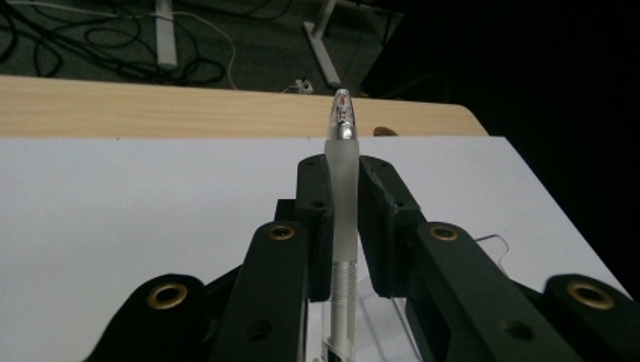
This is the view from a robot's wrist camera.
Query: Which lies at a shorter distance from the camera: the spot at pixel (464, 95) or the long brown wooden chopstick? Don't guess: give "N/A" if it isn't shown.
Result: N/A
